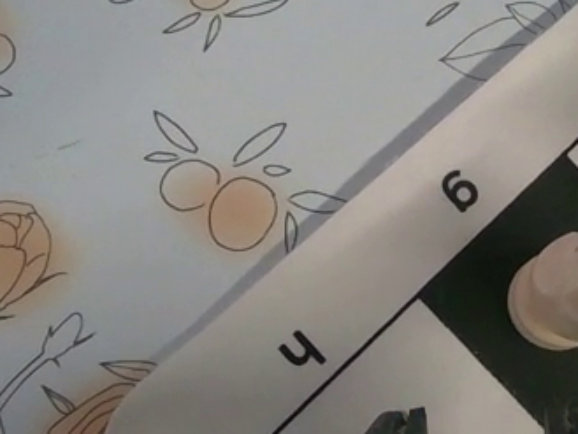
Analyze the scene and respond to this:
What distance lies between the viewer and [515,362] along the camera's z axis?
0.405ft

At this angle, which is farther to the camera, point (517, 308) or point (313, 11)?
point (313, 11)

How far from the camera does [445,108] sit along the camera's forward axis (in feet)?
0.45

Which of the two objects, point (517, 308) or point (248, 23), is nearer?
point (517, 308)

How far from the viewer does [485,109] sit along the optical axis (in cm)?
13.3

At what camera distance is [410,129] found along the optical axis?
0.14 m

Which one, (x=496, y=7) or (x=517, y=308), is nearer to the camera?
(x=517, y=308)

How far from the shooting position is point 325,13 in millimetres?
141

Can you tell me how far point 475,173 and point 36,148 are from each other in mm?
74

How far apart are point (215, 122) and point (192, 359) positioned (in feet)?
0.13

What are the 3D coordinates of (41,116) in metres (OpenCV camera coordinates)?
(-0.040, -0.017, 0.140)

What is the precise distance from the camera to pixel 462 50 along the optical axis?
13.8 cm

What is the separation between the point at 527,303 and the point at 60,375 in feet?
0.24

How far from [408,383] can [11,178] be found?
0.07m

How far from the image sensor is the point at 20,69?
142 millimetres

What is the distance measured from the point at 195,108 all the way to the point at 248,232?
0.95 inches

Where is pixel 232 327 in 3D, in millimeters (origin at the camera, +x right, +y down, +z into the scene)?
(-8, 18, 128)

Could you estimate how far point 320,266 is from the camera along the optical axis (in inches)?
5.10

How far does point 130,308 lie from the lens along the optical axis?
0.13 metres

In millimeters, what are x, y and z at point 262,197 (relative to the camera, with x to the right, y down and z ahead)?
(-4, -3, 134)
